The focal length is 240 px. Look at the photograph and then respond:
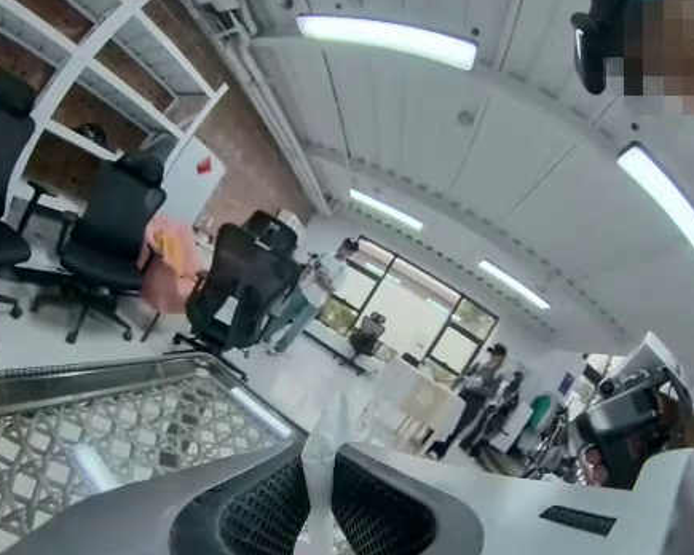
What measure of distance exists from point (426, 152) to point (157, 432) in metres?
3.097

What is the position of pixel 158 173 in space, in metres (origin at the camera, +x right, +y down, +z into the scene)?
(-1.238, -0.777, 1.353)

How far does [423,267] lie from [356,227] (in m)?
1.578

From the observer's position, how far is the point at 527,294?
3155 millimetres

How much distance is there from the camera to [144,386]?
0.273 m

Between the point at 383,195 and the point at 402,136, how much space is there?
143.4 cm

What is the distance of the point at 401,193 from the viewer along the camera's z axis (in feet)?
10.923

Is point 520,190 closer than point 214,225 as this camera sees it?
Yes

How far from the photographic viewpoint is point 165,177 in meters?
1.599

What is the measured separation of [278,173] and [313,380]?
317.4cm

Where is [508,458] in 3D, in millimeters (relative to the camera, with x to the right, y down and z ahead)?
(3228, 3237, 3439)

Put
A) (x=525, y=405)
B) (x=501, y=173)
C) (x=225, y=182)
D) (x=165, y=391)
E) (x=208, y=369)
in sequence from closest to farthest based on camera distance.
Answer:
(x=165, y=391), (x=208, y=369), (x=501, y=173), (x=225, y=182), (x=525, y=405)

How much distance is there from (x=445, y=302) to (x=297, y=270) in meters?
4.111

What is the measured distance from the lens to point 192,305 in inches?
48.55

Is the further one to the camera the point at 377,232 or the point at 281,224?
the point at 377,232

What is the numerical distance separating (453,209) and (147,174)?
3.274 meters

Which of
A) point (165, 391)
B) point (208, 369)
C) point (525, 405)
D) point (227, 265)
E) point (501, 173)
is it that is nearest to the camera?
point (165, 391)

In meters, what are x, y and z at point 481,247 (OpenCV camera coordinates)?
(2.086, -0.509, 3.678)

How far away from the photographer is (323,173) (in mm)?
4304

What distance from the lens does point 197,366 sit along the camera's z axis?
1.372 feet

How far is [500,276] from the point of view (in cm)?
327.0

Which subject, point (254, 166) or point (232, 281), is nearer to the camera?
point (232, 281)

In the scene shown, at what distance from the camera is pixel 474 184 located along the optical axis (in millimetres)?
2607
